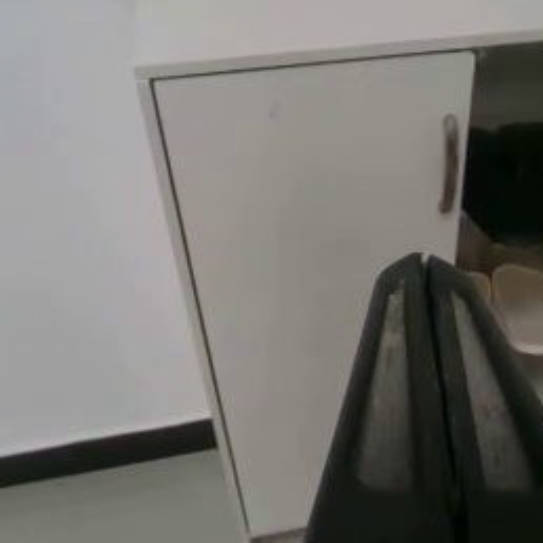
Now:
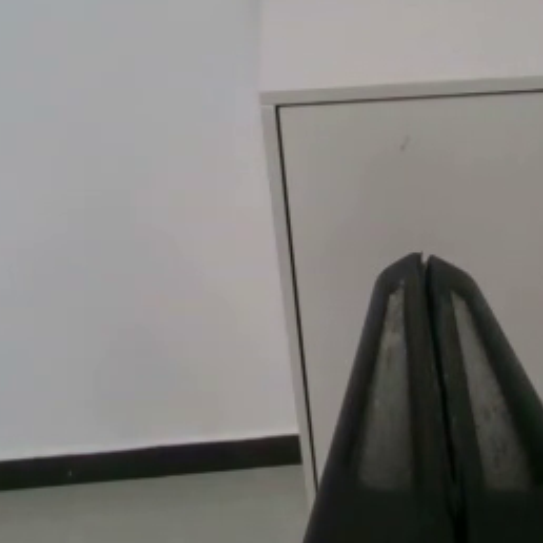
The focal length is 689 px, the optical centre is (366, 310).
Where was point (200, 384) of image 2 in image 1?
[114, 375]
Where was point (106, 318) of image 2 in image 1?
[11, 315]
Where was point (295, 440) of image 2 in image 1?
[209, 425]
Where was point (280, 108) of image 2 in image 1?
[155, 82]
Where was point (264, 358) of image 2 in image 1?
[175, 344]
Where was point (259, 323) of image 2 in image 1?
[167, 308]
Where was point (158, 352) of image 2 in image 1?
[68, 345]
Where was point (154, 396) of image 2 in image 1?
[68, 391]
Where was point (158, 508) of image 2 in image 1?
[81, 503]
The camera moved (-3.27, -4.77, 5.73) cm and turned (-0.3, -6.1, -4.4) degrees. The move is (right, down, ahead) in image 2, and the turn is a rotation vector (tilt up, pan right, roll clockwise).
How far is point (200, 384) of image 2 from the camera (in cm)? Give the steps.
Same point in image 1: (114, 375)
Lens distortion: small
Corrected for the turn = (114, 375) rotated by (0.3, 6.1, 4.4) degrees = (190, 353)
Shift in y = 353 - 384 = -31 px
Pixels from centre = 353 - 310 = 43 px
Depth = (focal length * move down - pixels from centre * move ahead) / shift = (689 * (-4.77) - 43 * 5.73) / (-31) = (-3286.53 - 246.39) / (-31) = -3532.92 / (-31) = 114.0 cm
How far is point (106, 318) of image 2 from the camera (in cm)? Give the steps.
Same point in image 1: (11, 315)
Lens distortion: small
Corrected for the turn = (11, 315) rotated by (0.3, 6.1, 4.4) degrees = (100, 288)
Shift in y = 288 - 318 = -30 px
Pixels from centre = 288 - 310 = -22 px
Depth = (focal length * move down - pixels from centre * move ahead) / shift = (689 * (-4.77) - (-22) * 5.73) / (-30) = (-3286.53 - (-126.06)) / (-30) = -3160.47 / (-30) = 105.3 cm
